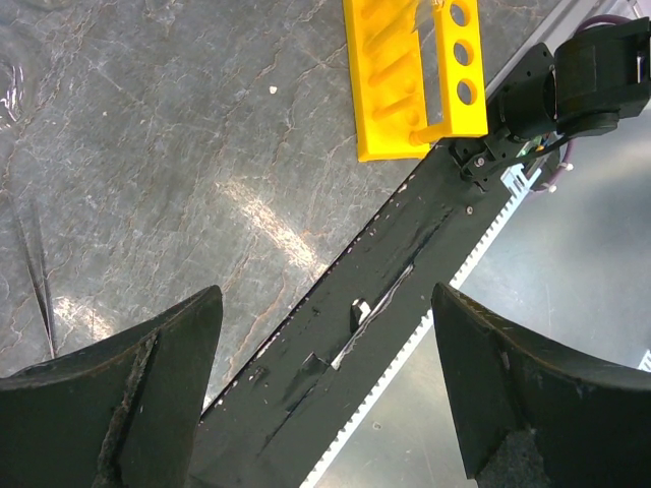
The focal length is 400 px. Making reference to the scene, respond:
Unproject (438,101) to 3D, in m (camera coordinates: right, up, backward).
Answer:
(0.115, 0.155, -0.425)

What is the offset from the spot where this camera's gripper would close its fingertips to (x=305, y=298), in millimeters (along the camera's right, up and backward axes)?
(-22, -30, -219)

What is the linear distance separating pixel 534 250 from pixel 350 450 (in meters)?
0.317

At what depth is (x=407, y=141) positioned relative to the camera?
38.7 cm

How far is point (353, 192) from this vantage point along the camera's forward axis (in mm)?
385

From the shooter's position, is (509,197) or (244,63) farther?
(509,197)

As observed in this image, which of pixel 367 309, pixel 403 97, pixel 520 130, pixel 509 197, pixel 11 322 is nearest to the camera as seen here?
pixel 11 322

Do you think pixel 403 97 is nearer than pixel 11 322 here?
No

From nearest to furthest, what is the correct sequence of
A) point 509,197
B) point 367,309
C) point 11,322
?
point 11,322 < point 367,309 < point 509,197

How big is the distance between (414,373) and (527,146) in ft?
1.003

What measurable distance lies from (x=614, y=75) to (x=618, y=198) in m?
0.292

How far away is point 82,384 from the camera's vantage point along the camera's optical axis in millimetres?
66

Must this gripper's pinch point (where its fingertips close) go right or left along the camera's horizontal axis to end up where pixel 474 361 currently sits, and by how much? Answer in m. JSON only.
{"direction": "right", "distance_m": 0.040}

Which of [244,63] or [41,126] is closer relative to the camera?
[41,126]

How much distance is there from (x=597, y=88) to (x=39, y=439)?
1.369 feet

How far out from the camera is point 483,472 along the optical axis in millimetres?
100

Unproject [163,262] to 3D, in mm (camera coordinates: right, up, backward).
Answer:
(-134, -14, -317)

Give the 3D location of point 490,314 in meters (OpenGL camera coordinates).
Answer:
(0.044, -0.019, -0.110)

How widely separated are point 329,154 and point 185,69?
0.459 ft

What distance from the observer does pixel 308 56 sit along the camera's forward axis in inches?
14.35

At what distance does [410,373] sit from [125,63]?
0.380 metres

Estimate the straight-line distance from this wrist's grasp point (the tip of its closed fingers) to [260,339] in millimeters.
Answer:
220

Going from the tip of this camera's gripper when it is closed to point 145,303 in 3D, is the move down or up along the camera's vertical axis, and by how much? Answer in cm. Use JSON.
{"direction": "down", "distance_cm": 2.7}

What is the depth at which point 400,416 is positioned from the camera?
0.409 meters

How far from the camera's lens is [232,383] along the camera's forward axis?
34.1 centimetres

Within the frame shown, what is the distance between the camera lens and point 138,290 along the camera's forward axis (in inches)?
12.20

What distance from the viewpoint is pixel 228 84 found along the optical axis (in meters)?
0.335
